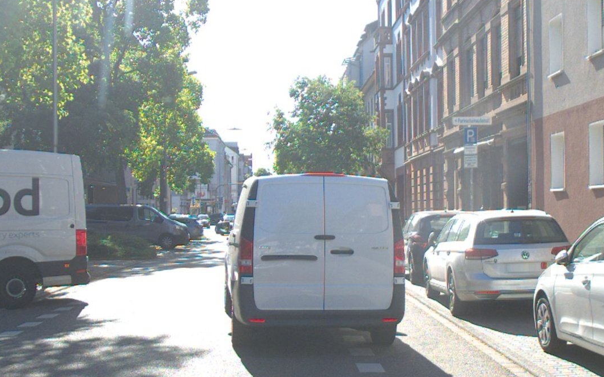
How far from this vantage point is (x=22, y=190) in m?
15.5

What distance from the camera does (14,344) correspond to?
11004 mm

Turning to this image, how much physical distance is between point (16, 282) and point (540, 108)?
14.9m

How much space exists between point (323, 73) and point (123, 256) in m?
18.2

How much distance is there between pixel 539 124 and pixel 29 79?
49.5 ft

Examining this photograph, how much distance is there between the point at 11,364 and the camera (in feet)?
30.3

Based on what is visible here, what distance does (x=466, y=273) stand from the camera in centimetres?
1284

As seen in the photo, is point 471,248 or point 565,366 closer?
point 565,366

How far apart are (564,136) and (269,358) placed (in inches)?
629

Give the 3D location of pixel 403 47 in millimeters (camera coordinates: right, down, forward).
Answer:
(5699, -7540, 51431)

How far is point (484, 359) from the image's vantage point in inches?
375

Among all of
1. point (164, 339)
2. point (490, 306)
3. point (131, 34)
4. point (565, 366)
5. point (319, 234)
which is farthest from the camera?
point (131, 34)

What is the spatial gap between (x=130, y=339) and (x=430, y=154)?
108 ft

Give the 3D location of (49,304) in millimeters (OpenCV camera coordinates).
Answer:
(-4335, 1911, 15836)

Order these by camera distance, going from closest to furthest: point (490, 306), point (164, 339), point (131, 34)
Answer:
point (164, 339), point (490, 306), point (131, 34)

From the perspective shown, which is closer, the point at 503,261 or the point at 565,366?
the point at 565,366

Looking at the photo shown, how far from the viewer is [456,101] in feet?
119

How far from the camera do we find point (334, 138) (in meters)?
43.0

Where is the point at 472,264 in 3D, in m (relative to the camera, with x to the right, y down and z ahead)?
(2.39, 1.01, 12.67)

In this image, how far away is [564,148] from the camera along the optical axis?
23.5 m

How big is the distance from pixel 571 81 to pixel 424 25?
22.5 meters

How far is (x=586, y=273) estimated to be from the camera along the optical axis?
8.73m

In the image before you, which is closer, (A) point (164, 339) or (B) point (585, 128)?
(A) point (164, 339)
